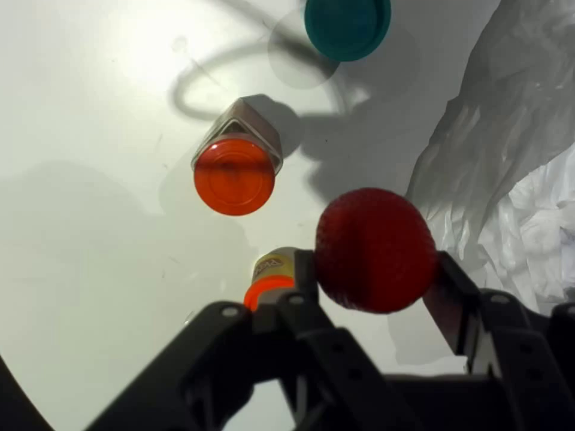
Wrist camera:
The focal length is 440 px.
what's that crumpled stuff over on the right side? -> it looks like crumpled plastic, like a bag or sheet.
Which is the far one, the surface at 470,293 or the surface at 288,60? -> the surface at 288,60
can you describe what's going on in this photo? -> a dark gripper is holding a round red object above a pale surface. below it are a few containers with coloured lids, and there's some crumpled plastic off to one side.
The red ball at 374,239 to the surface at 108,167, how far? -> 10.0 inches
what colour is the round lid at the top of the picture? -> teal green
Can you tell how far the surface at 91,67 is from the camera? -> 12.1 inches
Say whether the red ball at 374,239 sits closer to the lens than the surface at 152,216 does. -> yes
